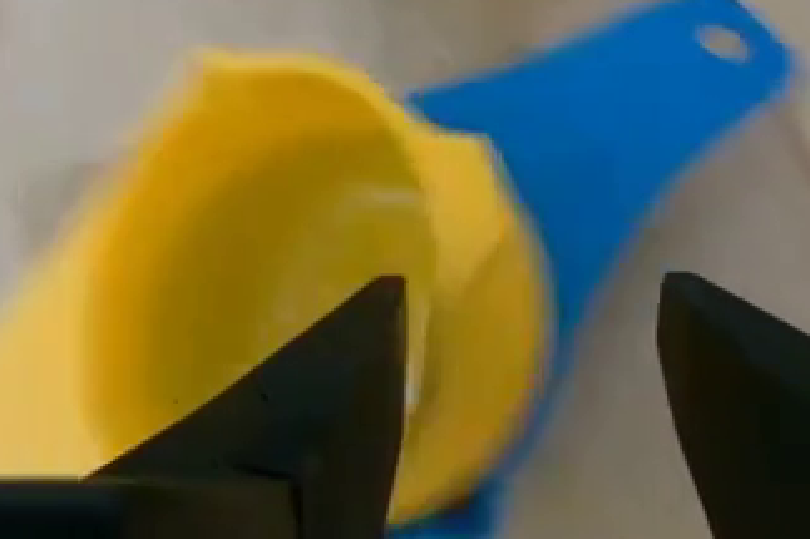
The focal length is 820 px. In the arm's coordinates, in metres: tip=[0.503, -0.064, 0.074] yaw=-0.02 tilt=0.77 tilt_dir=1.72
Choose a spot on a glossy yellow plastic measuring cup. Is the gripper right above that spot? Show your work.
Glossy yellow plastic measuring cup: pixel (289, 194)
Where the gripper would land: (548, 346)
Offset right in the picture ≈ -0.049 m
Offset up in the picture ≈ 0.033 m
Picture right, in the arm's axes = (cos(yaw), sin(yaw)) = (cos(-0.02), sin(-0.02)) = (1.000, -0.020)
Picture up, in the arm's axes = (-sin(yaw), cos(yaw)) = (0.020, 1.000)
Move = offset right * picture right + offset up * picture up = -0.049 * (1.000, -0.020) + 0.033 * (0.020, 1.000) = (-0.048, 0.034) m
New position = tip + move = (0.503, -0.064) + (-0.048, 0.034) = (0.455, -0.030) m
Distance to move = sqrt((-0.048)^2 + 0.034^2) = 0.059 m
Lined up (within 0.02 m)? 0.059 >= 0.02, so no
